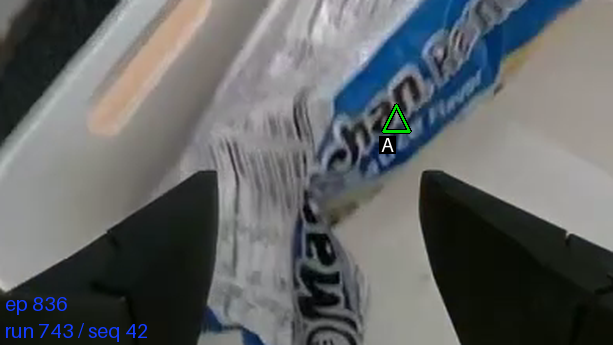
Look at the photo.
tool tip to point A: 29mm
